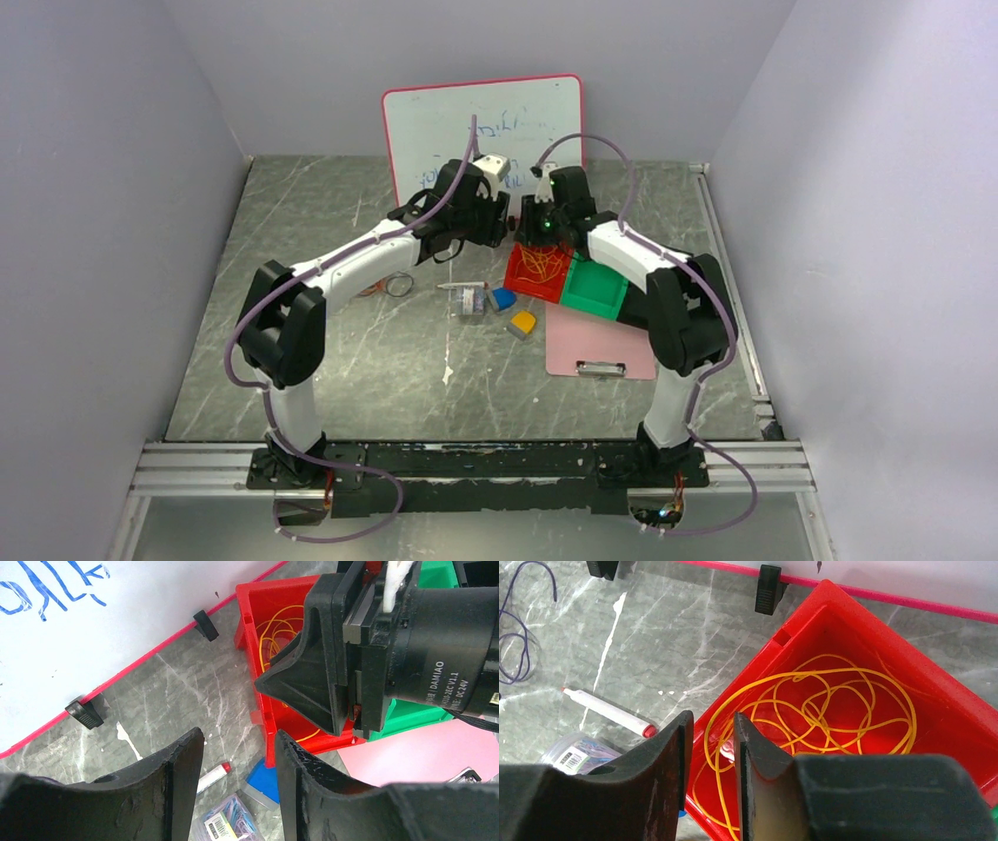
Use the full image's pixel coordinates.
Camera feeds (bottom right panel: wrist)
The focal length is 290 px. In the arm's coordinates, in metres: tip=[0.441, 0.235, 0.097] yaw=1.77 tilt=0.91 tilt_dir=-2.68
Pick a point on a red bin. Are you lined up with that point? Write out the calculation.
Red bin: at (808, 612)
Spot straight below the gripper: (717, 716)
Gap right in the image ~ 0.047 m
Gap up in the image ~ 0.053 m
Image right, in the arm's axes = (cos(yaw), sin(yaw)) = (cos(1.77), sin(1.77)) = (-0.198, 0.980)
Image up, in the arm's axes = (-sin(yaw), cos(yaw)) = (-0.980, -0.198)
Move = gap right * image right + gap up * image up = 0.047 * (-0.198, 0.980) + 0.053 * (-0.980, -0.198) = (-0.061, 0.036) m
Goal = tip + move = (0.441, 0.235) + (-0.061, 0.036) = (0.380, 0.271) m
Length of the move = sqrt((-0.061)**2 + 0.036**2) = 0.071 m
Lined up (within 0.02 m)? 0.071 >= 0.02, so no
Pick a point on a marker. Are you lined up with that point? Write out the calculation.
Marker: at (608, 713)
Spot straight below the gripper: (717, 716)
Gap right in the image ~ -0.133 m
Gap up in the image ~ -0.012 m
Image right, in the arm's axes = (cos(yaw), sin(yaw)) = (cos(1.77), sin(1.77)) = (-0.198, 0.980)
Image up, in the arm's axes = (-sin(yaw), cos(yaw)) = (-0.980, -0.198)
Move = gap right * image right + gap up * image up = -0.133 * (-0.198, 0.980) + (-0.012) * (-0.980, -0.198) = (0.038, -0.128) m
Goal = tip + move = (0.441, 0.235) + (0.038, -0.128) = (0.479, 0.107) m
Length of the move = sqrt(0.038**2 + (-0.128)**2) = 0.134 m
Lined up (within 0.02 m)? 0.134 >= 0.02, so no
